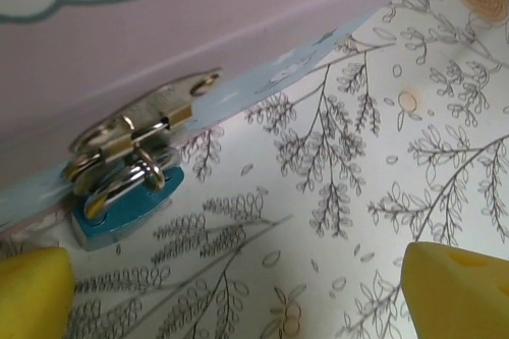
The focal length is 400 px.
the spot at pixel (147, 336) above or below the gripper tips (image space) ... below
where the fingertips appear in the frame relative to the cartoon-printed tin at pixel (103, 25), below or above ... below
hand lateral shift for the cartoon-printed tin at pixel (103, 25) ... left by 1.6 centimetres
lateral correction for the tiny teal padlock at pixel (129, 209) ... left
